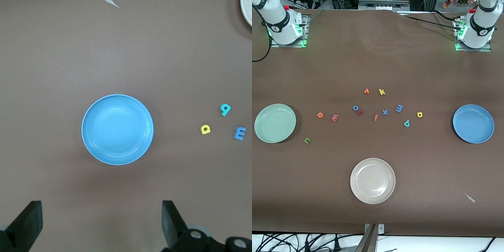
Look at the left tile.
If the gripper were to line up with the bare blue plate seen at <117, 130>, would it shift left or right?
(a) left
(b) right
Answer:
b
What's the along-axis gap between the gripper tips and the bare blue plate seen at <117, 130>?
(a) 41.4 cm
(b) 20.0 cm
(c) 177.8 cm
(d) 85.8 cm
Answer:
a
